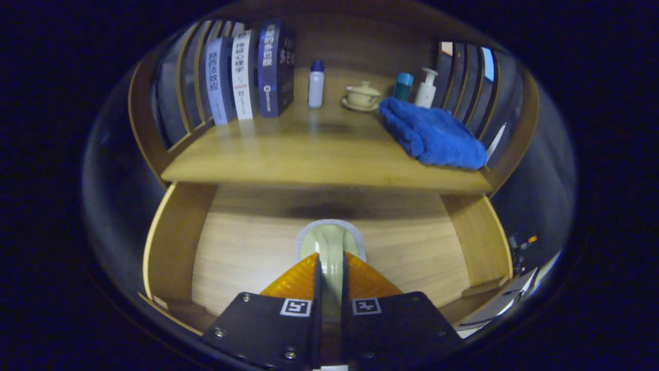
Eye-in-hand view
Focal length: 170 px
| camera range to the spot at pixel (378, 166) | 201 mm |
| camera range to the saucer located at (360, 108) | 330 mm |
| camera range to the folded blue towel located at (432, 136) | 190 mm |
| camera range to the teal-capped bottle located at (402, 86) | 296 mm |
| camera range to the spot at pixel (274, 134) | 240 mm |
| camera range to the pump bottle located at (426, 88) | 292 mm |
